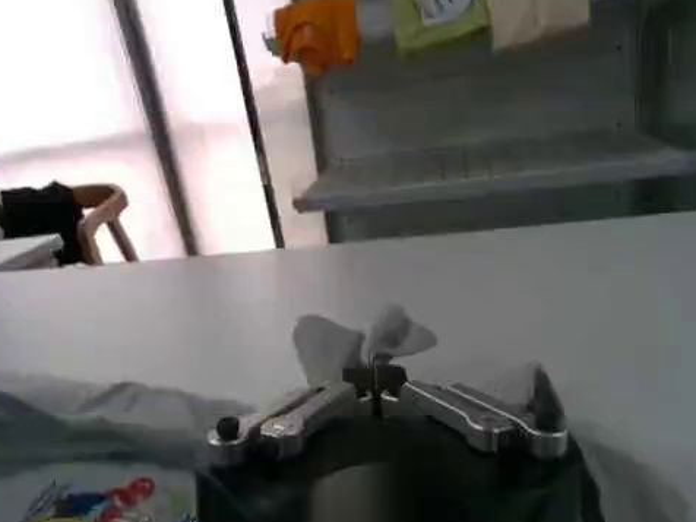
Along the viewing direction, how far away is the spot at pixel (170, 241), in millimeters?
That's 2077 mm.
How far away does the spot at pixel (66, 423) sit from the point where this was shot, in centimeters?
Its depth is about 31.6 cm.
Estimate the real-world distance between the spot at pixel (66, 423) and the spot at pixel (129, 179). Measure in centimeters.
The distance is about 188.8 cm.
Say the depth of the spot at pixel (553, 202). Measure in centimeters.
139.2 cm from the camera.
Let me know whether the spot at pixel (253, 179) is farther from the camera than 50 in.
Yes
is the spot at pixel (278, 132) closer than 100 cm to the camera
No
